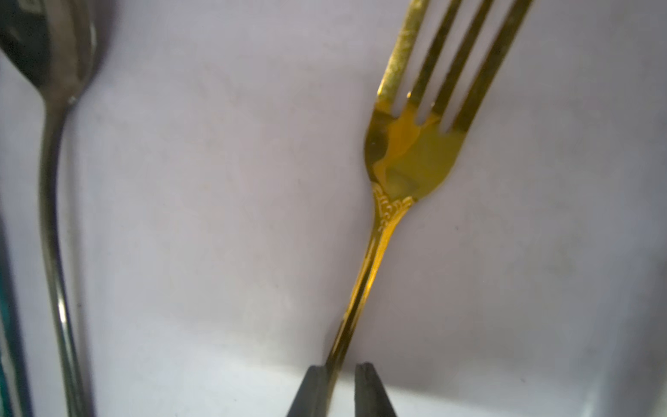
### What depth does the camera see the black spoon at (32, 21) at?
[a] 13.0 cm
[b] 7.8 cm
[b] 7.8 cm

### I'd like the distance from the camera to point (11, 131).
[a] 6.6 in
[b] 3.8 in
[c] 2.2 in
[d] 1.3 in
[b] 3.8 in

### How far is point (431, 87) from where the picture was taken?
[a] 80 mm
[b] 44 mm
[a] 80 mm

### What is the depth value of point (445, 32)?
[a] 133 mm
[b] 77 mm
[b] 77 mm

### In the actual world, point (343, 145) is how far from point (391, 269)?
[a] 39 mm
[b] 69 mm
[a] 39 mm

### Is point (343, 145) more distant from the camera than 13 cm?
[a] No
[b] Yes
[a] No

